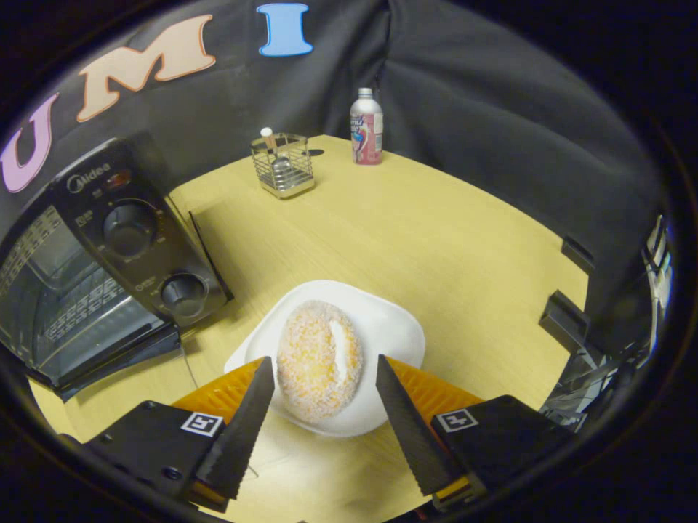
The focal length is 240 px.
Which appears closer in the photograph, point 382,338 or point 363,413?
point 363,413

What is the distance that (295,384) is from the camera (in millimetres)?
130

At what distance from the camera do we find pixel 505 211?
0.32 metres

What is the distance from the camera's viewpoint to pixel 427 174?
1.348 feet

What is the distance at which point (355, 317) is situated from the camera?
19.5 centimetres

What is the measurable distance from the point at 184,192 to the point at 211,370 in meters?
0.47

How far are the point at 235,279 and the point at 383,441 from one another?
0.23 metres

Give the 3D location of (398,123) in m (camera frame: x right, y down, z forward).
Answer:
(0.201, -0.602, 0.750)

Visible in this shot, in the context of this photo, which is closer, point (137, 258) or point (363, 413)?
point (137, 258)

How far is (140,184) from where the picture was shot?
9.0 cm

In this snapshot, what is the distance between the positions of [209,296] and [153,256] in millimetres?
66

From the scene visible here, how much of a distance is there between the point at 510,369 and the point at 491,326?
52 mm

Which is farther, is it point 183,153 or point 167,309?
point 183,153

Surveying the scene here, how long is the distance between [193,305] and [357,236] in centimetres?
19.9

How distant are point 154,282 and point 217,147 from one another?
21.26 inches

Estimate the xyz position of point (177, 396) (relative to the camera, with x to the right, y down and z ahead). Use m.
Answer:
(-0.152, 0.140, 0.137)

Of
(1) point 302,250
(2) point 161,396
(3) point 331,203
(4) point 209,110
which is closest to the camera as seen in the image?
(2) point 161,396

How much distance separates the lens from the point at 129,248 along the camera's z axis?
95 millimetres

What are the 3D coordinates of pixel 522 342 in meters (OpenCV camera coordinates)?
(0.170, 0.085, 0.170)

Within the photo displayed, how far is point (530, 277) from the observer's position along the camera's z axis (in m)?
0.23

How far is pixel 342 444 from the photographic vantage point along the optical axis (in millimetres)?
120

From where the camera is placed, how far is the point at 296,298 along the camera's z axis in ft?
0.70

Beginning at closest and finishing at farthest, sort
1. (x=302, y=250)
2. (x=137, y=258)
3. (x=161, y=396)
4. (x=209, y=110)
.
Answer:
(x=137, y=258) → (x=161, y=396) → (x=302, y=250) → (x=209, y=110)
